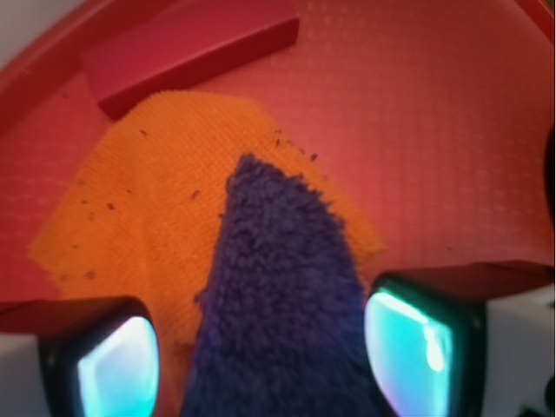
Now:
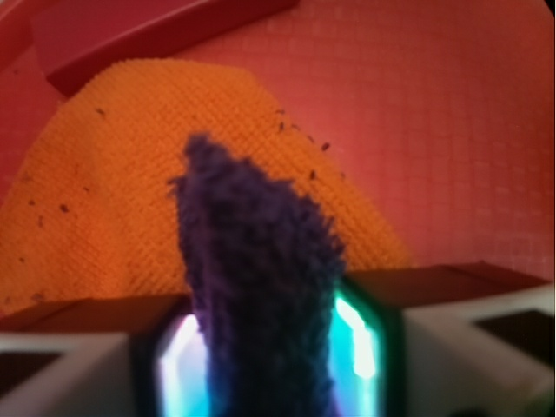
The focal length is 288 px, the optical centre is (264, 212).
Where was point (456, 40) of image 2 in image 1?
[428, 66]
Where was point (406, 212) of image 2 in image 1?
[383, 208]
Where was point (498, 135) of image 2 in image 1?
[463, 144]
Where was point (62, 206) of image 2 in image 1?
[109, 204]
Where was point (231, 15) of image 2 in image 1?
[241, 53]
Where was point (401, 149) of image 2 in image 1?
[379, 158]
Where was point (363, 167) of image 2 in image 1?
[347, 172]
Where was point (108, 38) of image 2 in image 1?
[146, 74]
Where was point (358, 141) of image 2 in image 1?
[343, 151]
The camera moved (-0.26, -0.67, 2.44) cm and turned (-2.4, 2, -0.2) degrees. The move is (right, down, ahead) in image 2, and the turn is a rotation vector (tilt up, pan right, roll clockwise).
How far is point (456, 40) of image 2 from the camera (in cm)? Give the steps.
In image 1: (428, 66)
Lens distortion: too large to triangulate
Estimated depth ≈ 10.5 cm
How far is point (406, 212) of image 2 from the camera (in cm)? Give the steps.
In image 1: (383, 208)
Lens distortion: small
Corrected for the turn = (383, 208) rotated by (2.4, -2, 0.2) degrees = (372, 196)
Parallax in x = 372 - 406 = -34 px
Pixels from centre = 372 - 264 = 108 px
Depth = (focal length · move right - pixels from centre · move ahead) / parallax = (288 · (-0.26) - 108 · 2.44) / (-34) = (-74.88 - 263.52) / (-34) = -338.4 / (-34) = 10.0 cm
